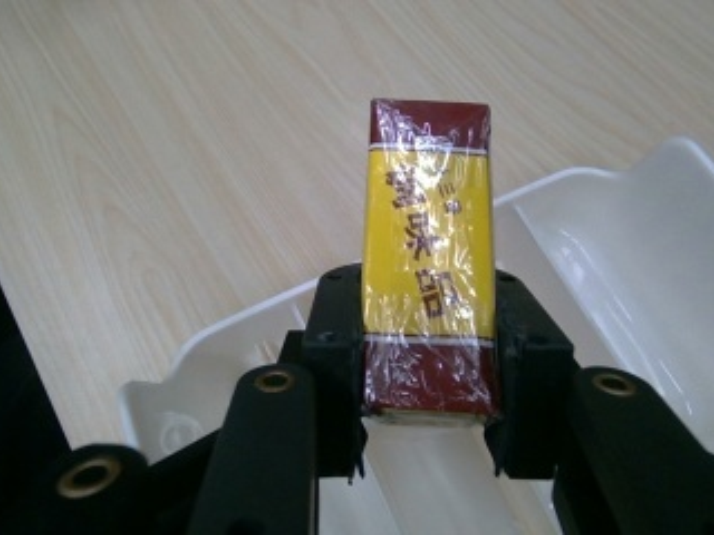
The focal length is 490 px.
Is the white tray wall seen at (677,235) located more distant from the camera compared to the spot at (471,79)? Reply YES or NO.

NO

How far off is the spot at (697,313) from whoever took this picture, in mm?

219

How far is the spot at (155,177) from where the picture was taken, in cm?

29.7

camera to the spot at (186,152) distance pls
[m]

0.302

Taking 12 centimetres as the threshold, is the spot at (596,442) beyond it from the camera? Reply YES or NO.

NO

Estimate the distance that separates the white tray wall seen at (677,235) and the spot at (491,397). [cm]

17.8

